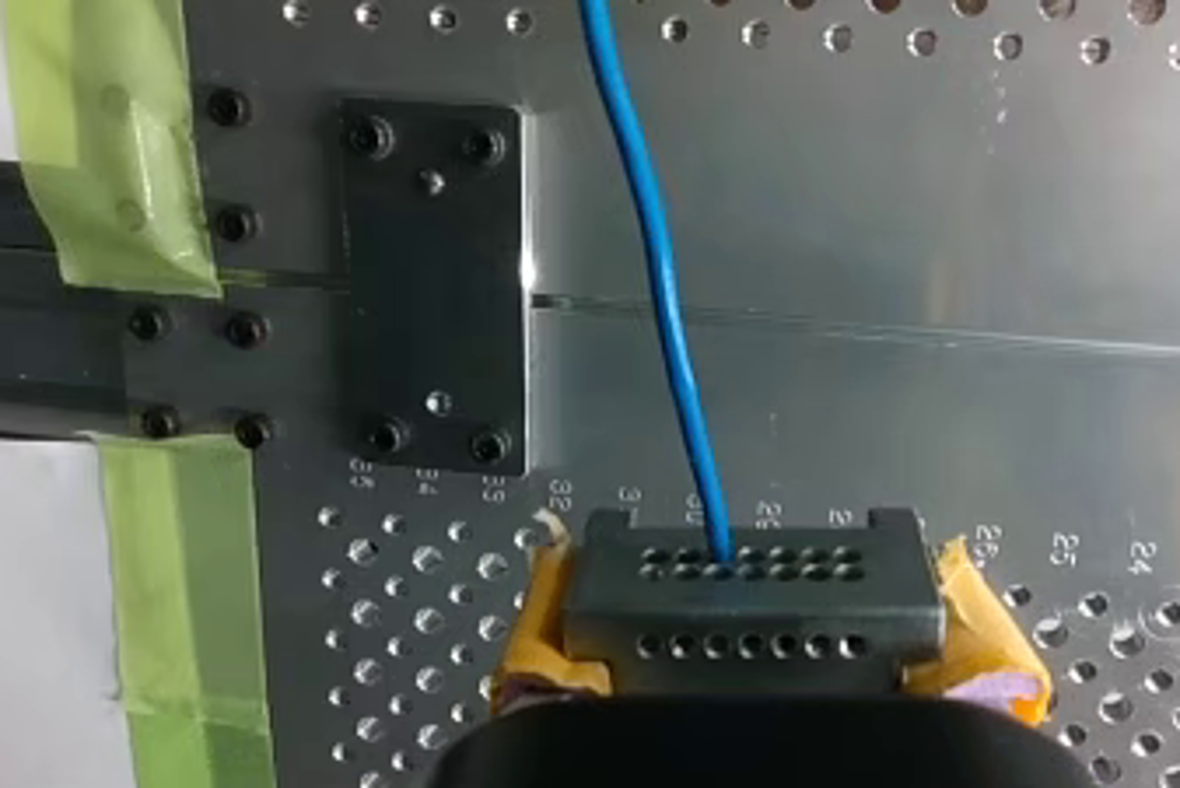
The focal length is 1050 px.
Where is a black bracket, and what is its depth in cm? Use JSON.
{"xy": [432, 152], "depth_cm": 27.3}
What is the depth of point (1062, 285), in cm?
26.3
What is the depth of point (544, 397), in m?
0.29
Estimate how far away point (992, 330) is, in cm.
26.9
